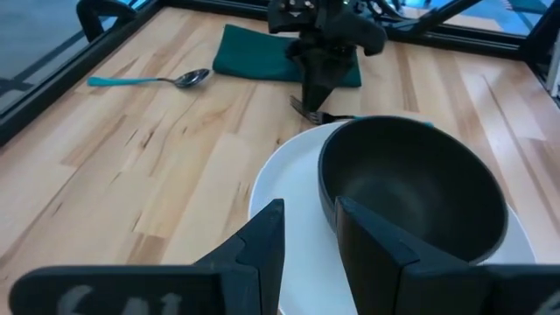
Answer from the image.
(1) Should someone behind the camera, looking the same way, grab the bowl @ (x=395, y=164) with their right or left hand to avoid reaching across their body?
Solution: Right
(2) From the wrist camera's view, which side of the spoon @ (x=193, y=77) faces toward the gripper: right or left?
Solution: Right
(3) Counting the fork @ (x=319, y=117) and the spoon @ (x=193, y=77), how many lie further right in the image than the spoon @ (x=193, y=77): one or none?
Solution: One
